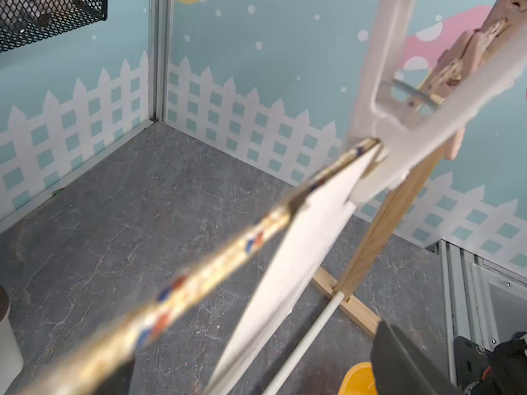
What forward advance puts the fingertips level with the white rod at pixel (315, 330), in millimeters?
261 mm more.
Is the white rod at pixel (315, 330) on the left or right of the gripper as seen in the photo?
The answer is right.
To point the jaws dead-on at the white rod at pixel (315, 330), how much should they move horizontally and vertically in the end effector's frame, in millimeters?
Move 96 mm right and 338 mm down.
